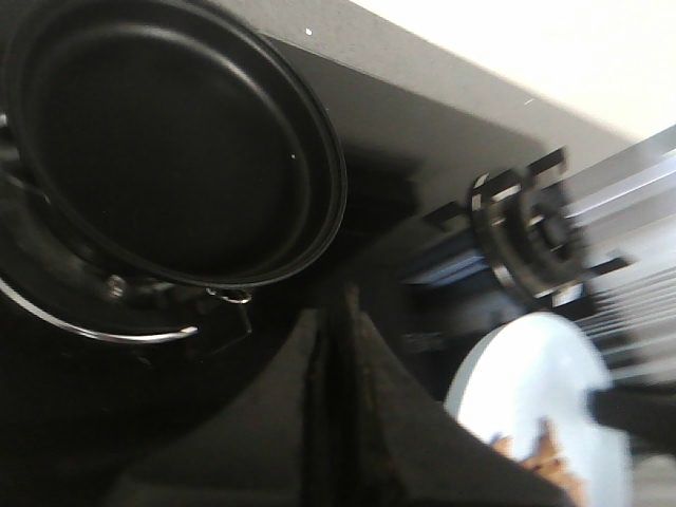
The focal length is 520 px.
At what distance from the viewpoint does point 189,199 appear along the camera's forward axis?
0.26 metres

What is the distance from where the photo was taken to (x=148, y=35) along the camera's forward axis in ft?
0.91

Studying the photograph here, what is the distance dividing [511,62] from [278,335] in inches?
22.52

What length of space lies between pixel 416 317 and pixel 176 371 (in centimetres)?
19.4

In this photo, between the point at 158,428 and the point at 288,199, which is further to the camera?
the point at 288,199

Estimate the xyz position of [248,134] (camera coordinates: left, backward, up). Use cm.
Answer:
(5.3, -30.5, 5.6)

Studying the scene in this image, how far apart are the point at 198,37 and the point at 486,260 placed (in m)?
0.34

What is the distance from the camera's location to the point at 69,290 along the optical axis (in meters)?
0.25

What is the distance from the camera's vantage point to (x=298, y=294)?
35.2cm

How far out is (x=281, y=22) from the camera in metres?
0.47

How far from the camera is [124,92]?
26.3 cm

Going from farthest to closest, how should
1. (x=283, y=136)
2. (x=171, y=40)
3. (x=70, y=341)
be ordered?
(x=283, y=136), (x=171, y=40), (x=70, y=341)

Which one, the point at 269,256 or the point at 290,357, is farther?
the point at 269,256

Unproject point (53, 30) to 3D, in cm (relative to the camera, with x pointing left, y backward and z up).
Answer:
(12.9, -23.6, 9.0)

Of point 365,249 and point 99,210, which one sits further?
point 365,249

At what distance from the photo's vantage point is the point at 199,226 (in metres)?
0.26

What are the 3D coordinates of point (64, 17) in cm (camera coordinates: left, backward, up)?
(12.6, -24.0, 9.8)

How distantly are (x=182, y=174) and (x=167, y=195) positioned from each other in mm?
17

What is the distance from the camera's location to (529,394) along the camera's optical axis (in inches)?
13.48

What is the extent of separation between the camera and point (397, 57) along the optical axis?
0.58 m

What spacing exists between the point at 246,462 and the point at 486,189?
0.50m

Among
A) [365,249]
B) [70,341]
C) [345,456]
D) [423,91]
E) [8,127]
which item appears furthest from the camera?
[423,91]

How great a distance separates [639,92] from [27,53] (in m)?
0.94
